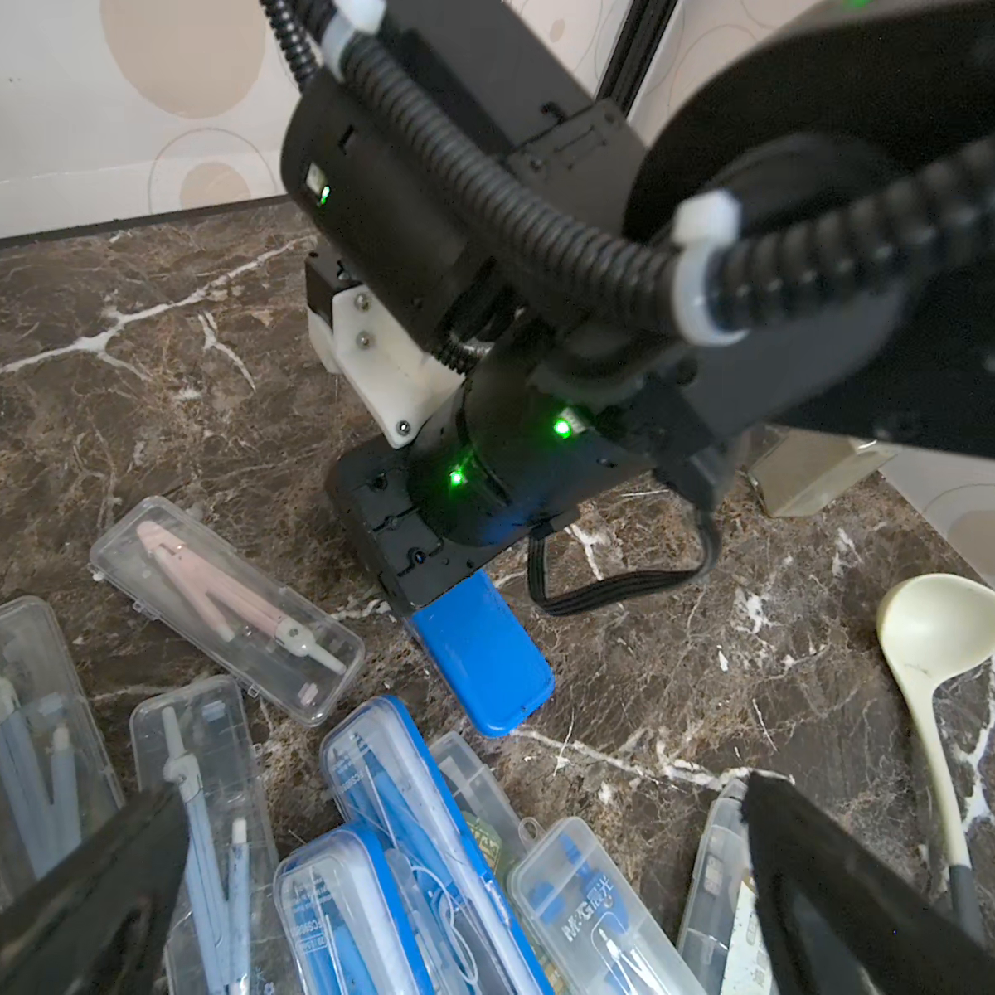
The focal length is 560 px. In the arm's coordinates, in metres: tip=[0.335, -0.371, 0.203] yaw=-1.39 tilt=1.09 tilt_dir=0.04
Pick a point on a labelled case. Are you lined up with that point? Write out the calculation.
Labelled case: at (41, 789)
Going straight down, the gripper lands at: (369, 860)
Offset right in the image ≈ -0.128 m
Offset up in the image ≈ 0.023 m
Image right, in the arm's axes = (cos(yaw), sin(yaw)) = (cos(-1.39), sin(-1.39)) = (0.180, -0.984)
Image up, in the arm's axes = (-sin(yaw), cos(yaw)) = (0.984, 0.180)
Move = offset right * image right + offset up * image up = -0.128 * (0.180, -0.984) + 0.023 * (0.984, 0.180) = (0.000, 0.130) m
New position = tip + move = (0.335, -0.371) + (0.000, 0.130) = (0.335, -0.241) m
Distance to move = sqrt(0.000^2 + 0.130^2) = 0.130 m
Lined up (within 0.02 m)? 0.130 >= 0.02, so no
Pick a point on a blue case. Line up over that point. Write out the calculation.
Blue case: at (495, 668)
Going straight down, the gripper lands at: (369, 860)
Offset right in the image ≈ 0.060 m
Offset up in the image ≈ 0.079 m
Image right, in the arm's axes = (cos(yaw), sin(yaw)) = (cos(-1.39), sin(-1.39)) = (0.180, -0.984)
Image up, in the arm's axes = (-sin(yaw), cos(yaw)) = (0.984, 0.180)
Move = offset right * image right + offset up * image up = 0.060 * (0.180, -0.984) + 0.079 * (0.984, 0.180) = (0.089, -0.045) m
New position = tip + move = (0.335, -0.371) + (0.089, -0.045) = (0.424, -0.416) m
Distance to move = sqrt(0.089^2 + (-0.045)^2) = 0.100 m
Lined up before moving (within 0.02 m)? 0.100 >= 0.02, so no
